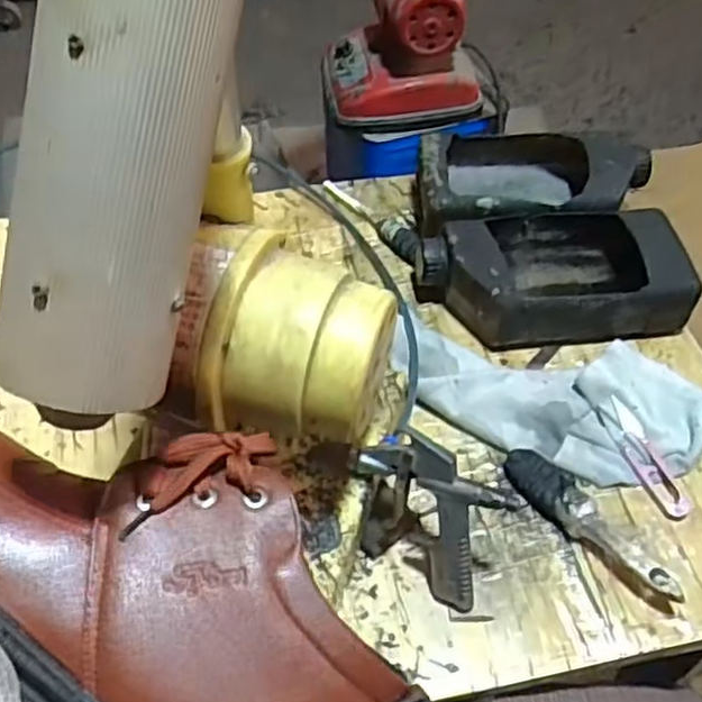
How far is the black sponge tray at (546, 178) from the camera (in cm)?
73.7
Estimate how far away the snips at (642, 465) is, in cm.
58.4
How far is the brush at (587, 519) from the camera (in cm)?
54.0
